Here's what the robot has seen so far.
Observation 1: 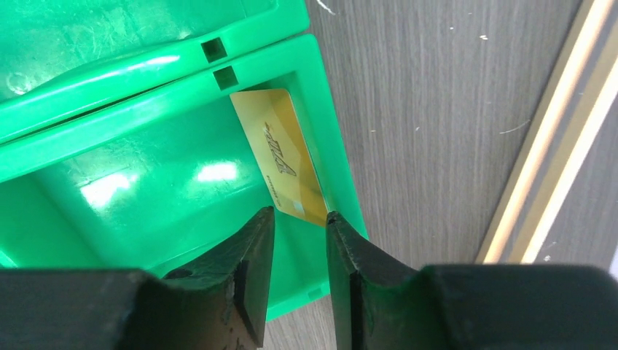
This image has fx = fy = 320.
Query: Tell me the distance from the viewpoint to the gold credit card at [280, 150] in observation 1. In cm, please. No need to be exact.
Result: roughly 16 cm
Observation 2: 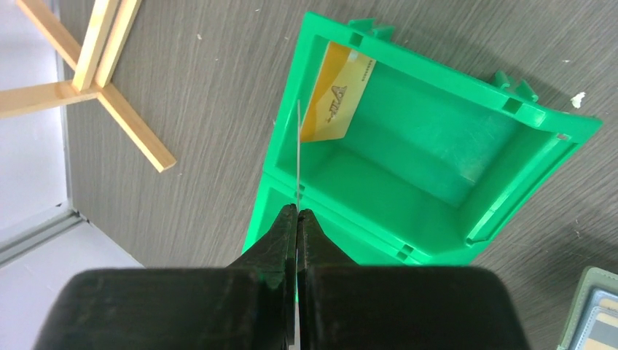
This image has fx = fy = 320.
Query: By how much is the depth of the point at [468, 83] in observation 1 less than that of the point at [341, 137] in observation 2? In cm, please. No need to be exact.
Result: 6 cm
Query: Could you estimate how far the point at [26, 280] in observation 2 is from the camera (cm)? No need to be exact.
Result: roughly 57 cm
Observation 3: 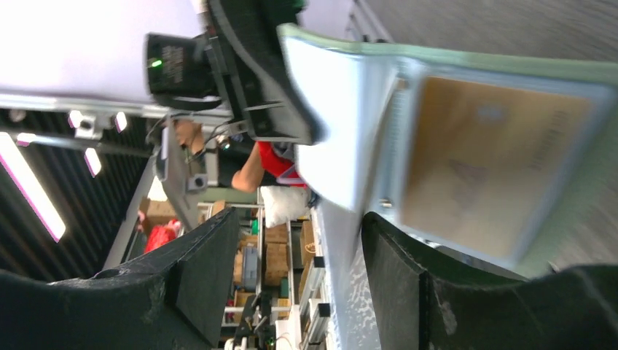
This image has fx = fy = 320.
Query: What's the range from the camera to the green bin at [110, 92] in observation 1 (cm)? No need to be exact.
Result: roughly 10 cm
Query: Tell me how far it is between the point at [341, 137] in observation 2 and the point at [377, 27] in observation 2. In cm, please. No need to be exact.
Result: roughly 10 cm
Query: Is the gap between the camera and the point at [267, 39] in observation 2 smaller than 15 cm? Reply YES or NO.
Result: NO
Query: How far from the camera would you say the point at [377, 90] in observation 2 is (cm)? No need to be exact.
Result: roughly 26 cm
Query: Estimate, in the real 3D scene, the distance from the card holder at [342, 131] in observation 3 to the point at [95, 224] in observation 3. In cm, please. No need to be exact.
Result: roughly 434 cm
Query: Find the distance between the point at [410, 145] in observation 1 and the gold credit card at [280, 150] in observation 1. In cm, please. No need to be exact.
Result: roughly 12 cm
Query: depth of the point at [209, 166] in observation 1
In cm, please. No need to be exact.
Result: roughly 20 cm
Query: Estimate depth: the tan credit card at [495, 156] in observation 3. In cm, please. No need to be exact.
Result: roughly 13 cm
